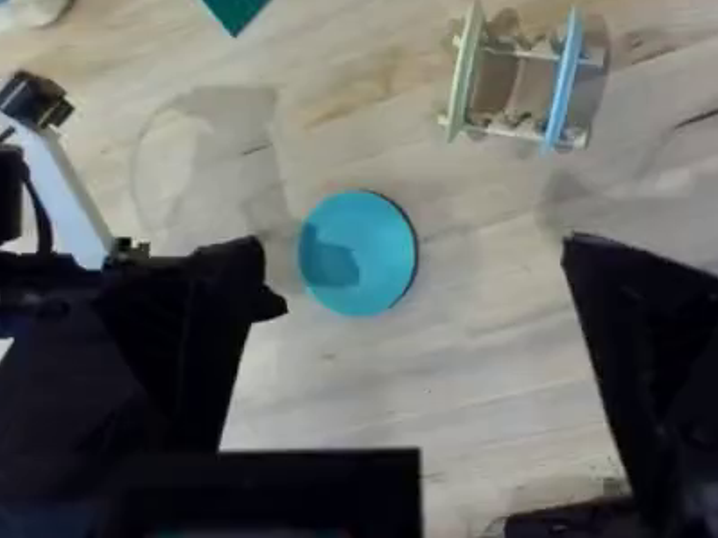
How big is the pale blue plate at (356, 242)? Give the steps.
Physical size ~ 11.1 cm
Edge pixels: (358, 192), (358, 314)
Apparent size = 314 - 192 = 122 px
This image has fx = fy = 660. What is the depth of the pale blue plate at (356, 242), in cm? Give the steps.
Depth = focal length * physical size / apparent size = 660 * 11.1 / 122 = 60.0 cm
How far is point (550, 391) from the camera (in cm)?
55.4
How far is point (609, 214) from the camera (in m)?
0.54
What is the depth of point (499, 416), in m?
0.57
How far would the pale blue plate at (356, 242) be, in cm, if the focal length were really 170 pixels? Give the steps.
Depth = focal length * physical size / apparent size = 170 * 11.1 / 122 = 15.5 cm
